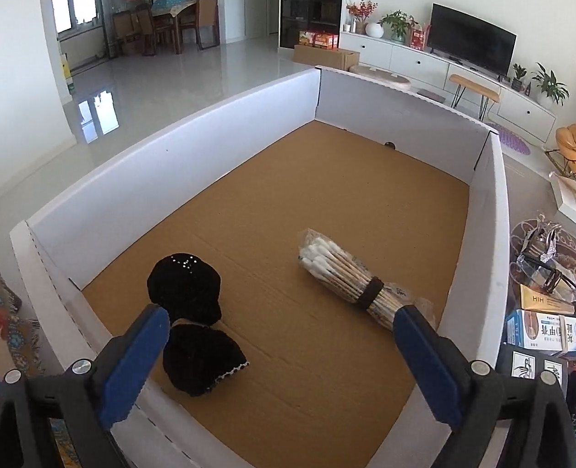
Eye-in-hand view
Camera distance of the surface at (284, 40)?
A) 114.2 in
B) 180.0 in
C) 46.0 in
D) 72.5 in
A

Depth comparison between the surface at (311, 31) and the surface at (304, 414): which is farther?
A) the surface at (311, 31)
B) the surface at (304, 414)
A

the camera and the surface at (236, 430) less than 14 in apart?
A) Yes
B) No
A

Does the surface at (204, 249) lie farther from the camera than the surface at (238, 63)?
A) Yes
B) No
B

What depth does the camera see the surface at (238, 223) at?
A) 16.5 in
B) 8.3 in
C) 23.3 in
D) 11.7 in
D

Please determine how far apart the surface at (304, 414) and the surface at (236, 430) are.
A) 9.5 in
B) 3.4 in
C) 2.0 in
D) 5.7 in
C

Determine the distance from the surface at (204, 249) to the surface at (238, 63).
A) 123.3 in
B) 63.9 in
A

